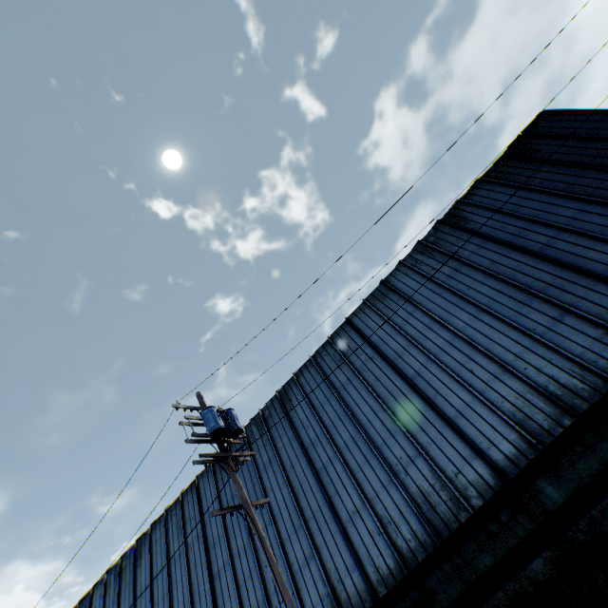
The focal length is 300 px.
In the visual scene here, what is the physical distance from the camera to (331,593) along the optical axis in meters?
10.8

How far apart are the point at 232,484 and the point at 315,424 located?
5.95m

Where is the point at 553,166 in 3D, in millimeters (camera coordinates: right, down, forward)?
(11158, -6142, 13602)

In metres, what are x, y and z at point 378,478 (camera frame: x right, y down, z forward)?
(2.90, 6.77, 11.80)

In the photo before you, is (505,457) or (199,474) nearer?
(505,457)

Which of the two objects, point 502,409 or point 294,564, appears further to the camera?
point 294,564

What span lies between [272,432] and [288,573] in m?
5.74

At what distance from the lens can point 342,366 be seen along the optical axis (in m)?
15.5

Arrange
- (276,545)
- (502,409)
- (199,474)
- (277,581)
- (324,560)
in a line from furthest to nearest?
(199,474)
(276,545)
(324,560)
(502,409)
(277,581)

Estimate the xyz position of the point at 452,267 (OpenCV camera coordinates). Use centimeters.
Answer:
(699, -172, 1429)

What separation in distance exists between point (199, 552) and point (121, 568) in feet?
24.2

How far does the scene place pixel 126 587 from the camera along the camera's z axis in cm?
1730

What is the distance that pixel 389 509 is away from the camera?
1105cm

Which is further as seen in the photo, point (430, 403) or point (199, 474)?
point (199, 474)

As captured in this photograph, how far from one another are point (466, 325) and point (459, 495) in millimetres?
6206

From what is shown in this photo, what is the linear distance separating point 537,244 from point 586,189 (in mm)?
2879

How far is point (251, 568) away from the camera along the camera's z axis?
1324 cm

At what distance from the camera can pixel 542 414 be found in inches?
381

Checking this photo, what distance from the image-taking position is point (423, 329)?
44.9ft

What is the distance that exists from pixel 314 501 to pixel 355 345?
715 cm

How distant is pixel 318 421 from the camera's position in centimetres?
1461

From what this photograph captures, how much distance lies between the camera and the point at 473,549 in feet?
30.3

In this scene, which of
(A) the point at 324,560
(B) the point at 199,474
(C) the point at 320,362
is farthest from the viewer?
(B) the point at 199,474
